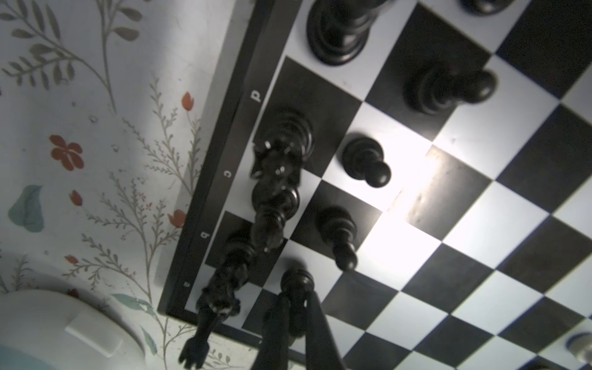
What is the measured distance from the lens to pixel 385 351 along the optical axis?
0.403ft

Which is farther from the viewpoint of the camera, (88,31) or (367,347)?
(367,347)

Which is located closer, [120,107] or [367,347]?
[120,107]

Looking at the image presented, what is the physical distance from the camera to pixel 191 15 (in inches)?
3.26

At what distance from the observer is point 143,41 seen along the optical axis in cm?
8.6

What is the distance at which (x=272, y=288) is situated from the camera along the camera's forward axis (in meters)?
0.108

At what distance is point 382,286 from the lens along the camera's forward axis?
106mm

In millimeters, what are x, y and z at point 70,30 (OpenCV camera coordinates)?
(-93, -60, 86)

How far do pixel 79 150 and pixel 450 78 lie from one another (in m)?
0.159

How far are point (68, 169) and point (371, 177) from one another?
146 mm

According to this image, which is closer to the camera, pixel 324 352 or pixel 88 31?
pixel 324 352

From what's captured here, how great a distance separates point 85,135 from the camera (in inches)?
3.94

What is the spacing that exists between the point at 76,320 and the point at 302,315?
0.135m

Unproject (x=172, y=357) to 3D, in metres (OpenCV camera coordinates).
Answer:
(-0.092, 0.119, 0.154)

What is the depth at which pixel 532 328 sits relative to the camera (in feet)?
0.370

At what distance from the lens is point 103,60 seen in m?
0.089

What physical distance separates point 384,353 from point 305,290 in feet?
0.242
